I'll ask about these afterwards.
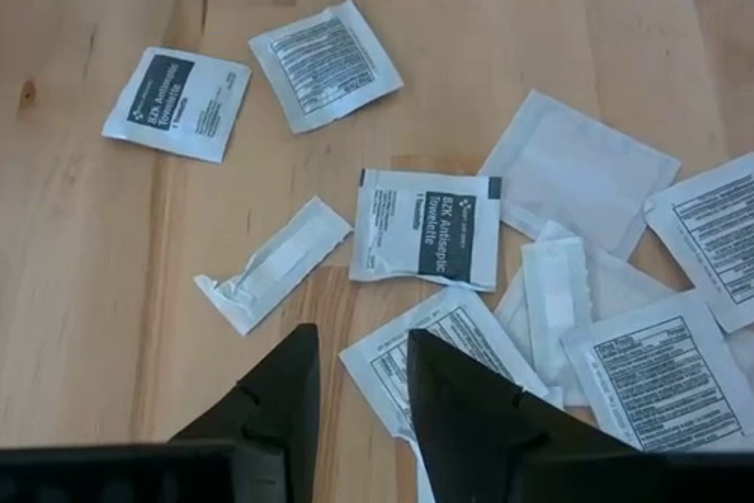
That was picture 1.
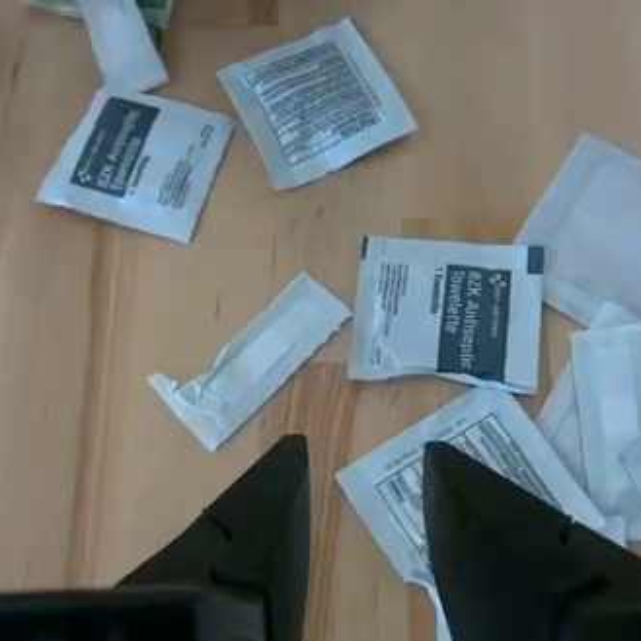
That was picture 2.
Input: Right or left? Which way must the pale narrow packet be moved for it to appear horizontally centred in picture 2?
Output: right
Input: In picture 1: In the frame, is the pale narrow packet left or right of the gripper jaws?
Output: left
